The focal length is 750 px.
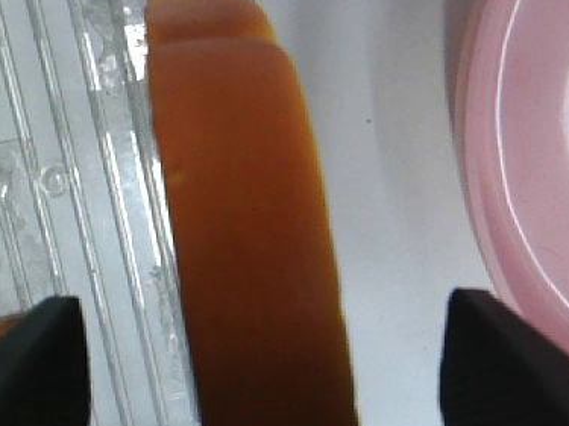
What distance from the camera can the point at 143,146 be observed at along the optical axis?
8.44 inches

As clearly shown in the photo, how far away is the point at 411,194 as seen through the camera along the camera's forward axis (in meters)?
0.224

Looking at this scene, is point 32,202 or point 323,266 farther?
point 32,202

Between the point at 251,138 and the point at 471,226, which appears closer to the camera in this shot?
the point at 251,138

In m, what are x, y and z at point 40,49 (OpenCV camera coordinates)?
(-0.068, -0.046, 0.204)

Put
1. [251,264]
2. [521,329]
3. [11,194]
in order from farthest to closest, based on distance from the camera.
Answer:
[11,194] > [521,329] > [251,264]

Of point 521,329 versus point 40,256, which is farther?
point 40,256

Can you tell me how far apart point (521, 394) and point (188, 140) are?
5.0cm

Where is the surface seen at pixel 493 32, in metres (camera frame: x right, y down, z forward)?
(0.054, -0.047, 0.193)

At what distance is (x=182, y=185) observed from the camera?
0.084 m

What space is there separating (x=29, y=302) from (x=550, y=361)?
171 millimetres

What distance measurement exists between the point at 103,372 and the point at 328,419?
162 mm

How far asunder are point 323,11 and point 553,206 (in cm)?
8.6

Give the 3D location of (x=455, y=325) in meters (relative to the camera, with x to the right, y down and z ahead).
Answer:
(0.026, 0.017, 0.115)

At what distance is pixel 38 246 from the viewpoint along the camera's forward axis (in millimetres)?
222

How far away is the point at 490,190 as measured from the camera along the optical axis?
0.204 meters

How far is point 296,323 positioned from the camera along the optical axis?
0.086 meters

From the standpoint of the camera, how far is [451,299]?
4.64 inches

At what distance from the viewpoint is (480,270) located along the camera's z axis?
0.233 metres

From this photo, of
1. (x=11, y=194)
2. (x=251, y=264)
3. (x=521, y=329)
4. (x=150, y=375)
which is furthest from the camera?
(x=150, y=375)

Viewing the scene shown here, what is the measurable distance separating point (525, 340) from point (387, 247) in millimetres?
127

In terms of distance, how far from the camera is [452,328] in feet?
0.383
